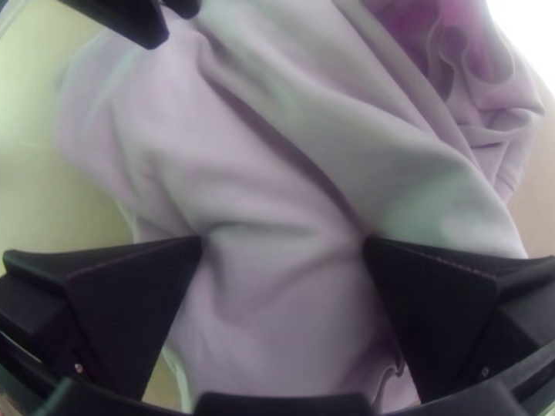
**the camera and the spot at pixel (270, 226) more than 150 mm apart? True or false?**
False.

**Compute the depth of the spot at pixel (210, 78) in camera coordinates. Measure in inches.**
3.7 in.

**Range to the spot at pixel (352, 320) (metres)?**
0.089 m.

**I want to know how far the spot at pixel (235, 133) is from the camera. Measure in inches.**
3.5 in.

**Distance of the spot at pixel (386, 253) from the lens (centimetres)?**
8.2 cm.

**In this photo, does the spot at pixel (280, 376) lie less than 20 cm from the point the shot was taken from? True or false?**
True.

